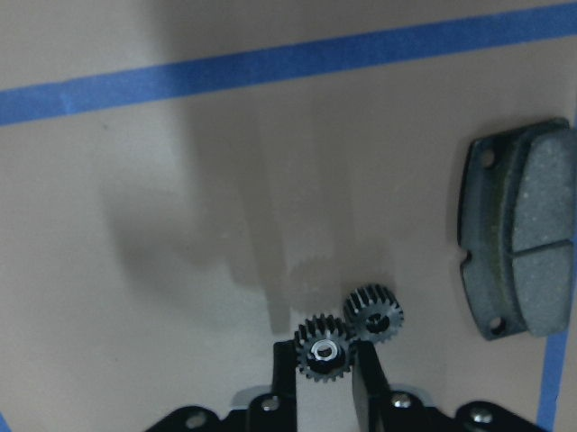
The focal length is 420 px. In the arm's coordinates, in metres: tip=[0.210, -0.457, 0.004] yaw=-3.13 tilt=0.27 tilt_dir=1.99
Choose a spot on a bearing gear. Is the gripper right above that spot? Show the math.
Bearing gear: at (373, 310)
Where the gripper would land: (323, 367)
Gap right in the picture ≈ 0.019 m
Gap up in the picture ≈ 0.022 m
Picture right, in the arm's axes = (cos(yaw), sin(yaw)) = (cos(-3.13), sin(-3.13)) = (-1.000, -0.012)
Picture up, in the arm's axes = (-sin(yaw), cos(yaw)) = (0.012, -1.000)
Move = gap right × picture right + gap up × picture up = 0.019 × (-1.000, -0.012) + 0.022 × (0.012, -1.000) = (-0.019, -0.022) m
Target = tip + move = (0.210, -0.457) + (-0.019, -0.022) = (0.191, -0.479) m
Distance to move = √((-0.019)² + (-0.022)²) = 0.029 m
Lined up (within 0.02 m)? 0.029 ≥ 0.02, so no
